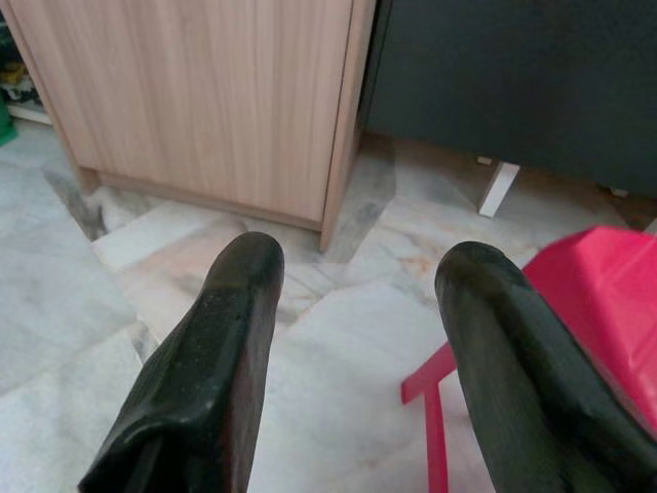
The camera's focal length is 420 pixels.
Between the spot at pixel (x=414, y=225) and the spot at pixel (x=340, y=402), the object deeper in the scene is the spot at pixel (x=414, y=225).
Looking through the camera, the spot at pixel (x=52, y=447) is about six hundred eleven millimetres away.
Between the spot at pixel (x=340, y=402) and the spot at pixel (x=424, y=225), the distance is four hundred ninety-eight millimetres.
